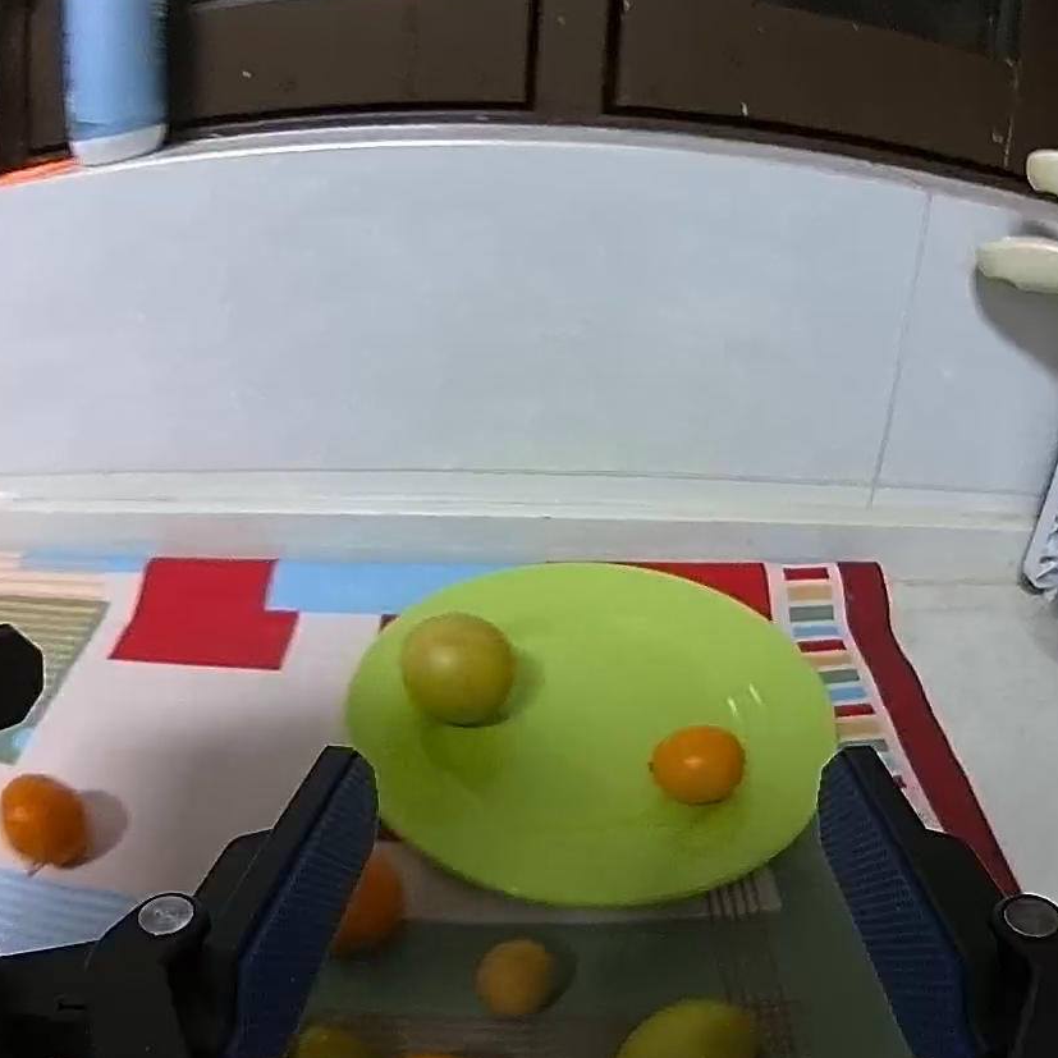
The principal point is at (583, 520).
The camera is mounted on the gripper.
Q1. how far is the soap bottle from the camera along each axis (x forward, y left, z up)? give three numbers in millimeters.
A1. (300, 259, 273)

